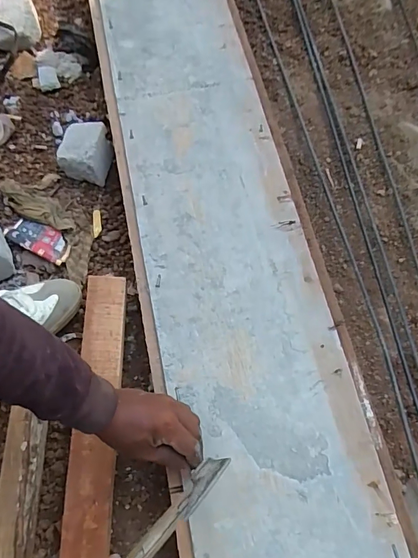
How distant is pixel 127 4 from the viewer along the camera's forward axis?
2.950 feet

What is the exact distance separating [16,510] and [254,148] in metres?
0.635

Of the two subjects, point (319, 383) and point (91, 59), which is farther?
point (91, 59)

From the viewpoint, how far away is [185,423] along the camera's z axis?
428mm

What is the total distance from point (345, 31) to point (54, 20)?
65.5cm

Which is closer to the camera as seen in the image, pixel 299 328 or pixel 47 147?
pixel 299 328

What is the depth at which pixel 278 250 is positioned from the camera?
2.027 ft

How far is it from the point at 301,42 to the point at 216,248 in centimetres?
60.1

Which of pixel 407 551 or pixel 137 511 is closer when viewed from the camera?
pixel 407 551

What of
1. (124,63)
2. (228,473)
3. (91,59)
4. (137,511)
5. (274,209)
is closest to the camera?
(228,473)

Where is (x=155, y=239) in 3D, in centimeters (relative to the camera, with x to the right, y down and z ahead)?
(-8.2, -5.3, 62.5)

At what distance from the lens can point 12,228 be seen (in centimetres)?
72.5

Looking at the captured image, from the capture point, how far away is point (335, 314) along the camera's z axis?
57.9 cm

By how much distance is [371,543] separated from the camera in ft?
1.410

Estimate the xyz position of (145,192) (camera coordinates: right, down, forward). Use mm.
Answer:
(-102, -129, 671)

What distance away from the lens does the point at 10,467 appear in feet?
1.531

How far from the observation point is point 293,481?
0.458 metres

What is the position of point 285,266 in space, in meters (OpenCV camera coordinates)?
(0.111, -0.011, 0.605)

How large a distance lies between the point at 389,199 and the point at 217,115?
0.348 metres

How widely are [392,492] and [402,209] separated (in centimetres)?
51.0

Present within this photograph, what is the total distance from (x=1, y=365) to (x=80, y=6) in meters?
1.013

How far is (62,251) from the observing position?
70.6 centimetres

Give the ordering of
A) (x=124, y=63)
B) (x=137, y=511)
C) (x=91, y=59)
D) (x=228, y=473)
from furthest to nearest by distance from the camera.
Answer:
1. (x=91, y=59)
2. (x=124, y=63)
3. (x=137, y=511)
4. (x=228, y=473)
